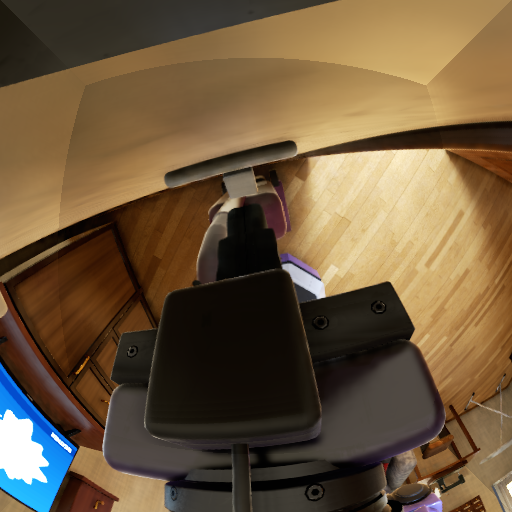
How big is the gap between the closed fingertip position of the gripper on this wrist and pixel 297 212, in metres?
1.164

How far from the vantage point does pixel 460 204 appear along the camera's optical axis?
1223mm

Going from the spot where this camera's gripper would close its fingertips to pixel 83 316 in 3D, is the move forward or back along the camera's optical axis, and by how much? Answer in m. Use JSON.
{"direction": "forward", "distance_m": 0.728}

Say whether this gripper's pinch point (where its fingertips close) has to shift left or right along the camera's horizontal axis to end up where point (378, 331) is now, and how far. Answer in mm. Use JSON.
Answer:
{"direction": "right", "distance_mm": 37}

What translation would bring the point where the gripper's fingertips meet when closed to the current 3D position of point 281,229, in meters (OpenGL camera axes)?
(0.070, 0.048, -0.488)

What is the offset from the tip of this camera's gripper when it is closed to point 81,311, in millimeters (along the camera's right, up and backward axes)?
(-740, -256, -723)

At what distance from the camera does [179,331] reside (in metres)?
0.049

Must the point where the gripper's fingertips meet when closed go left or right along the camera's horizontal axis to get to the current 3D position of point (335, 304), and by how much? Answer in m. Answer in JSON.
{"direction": "right", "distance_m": 0.028}

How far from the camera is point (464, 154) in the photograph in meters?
1.035

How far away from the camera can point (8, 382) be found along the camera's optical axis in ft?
1.757

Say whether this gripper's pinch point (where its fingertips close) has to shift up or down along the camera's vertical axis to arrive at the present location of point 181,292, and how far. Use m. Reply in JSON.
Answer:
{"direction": "down", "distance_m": 0.028}

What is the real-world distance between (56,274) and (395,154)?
170.8 centimetres

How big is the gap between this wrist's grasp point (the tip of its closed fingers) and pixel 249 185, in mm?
38

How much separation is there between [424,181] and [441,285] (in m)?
0.752

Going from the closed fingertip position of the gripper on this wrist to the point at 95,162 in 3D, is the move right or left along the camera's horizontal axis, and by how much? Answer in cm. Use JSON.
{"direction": "left", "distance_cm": 2.8}

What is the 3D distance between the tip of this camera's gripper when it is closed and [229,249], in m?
0.044

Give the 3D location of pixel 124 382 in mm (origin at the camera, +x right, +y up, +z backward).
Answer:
(-42, -41, -67)

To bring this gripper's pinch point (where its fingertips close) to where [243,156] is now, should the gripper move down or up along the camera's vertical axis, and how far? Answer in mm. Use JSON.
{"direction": "up", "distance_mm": 35}

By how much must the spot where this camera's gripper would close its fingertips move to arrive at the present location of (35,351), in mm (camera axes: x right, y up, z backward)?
(-734, -339, -415)

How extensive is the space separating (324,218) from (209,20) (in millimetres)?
1279
